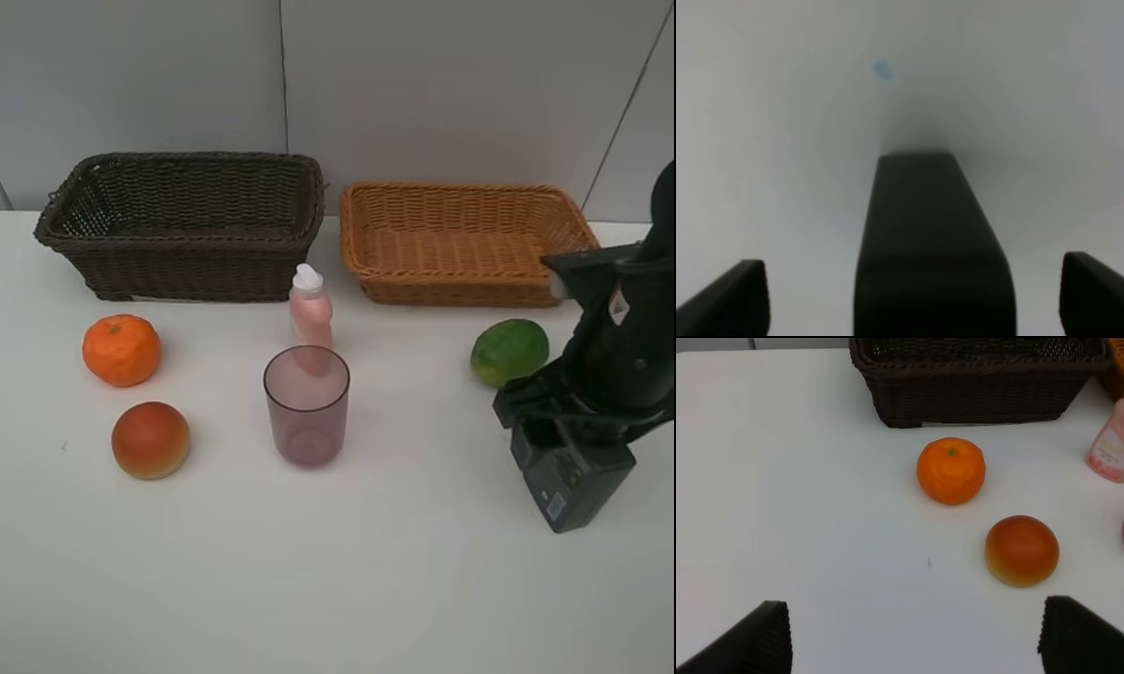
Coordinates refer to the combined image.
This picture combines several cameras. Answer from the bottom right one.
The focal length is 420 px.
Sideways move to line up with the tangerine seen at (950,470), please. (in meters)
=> It's 0.044 m to the right.
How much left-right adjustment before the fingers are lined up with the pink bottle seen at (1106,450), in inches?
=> Should be 8.1 in to the right.
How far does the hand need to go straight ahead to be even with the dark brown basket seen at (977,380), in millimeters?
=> Roughly 357 mm ahead of the tips.
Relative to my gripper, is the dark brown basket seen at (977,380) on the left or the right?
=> My answer: right.
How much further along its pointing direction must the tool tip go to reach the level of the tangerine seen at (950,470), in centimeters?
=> Roughly 29.1 cm.
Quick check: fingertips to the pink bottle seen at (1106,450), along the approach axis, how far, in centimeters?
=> 32.1 cm forward.
